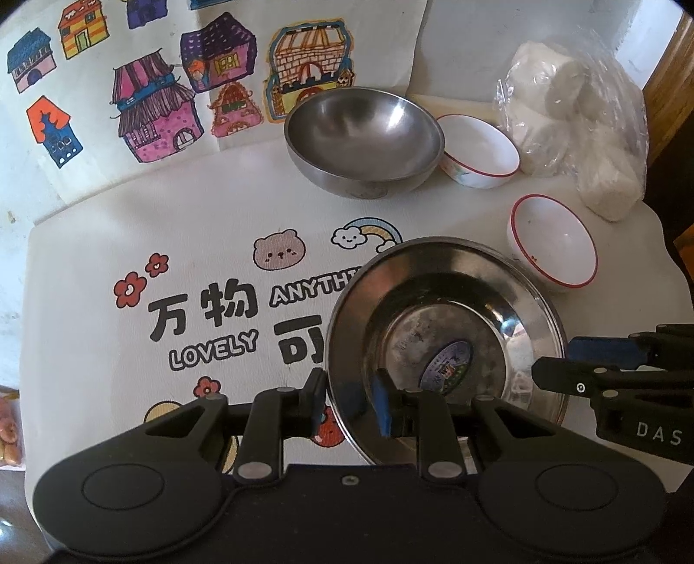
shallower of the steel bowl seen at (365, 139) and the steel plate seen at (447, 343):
The steel plate.
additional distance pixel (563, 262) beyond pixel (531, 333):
2.5 in.
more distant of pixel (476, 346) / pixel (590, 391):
Pixel (476, 346).
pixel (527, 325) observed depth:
7.4 in.
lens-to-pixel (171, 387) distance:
7.6 in.
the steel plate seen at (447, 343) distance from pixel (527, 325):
2.3 in.
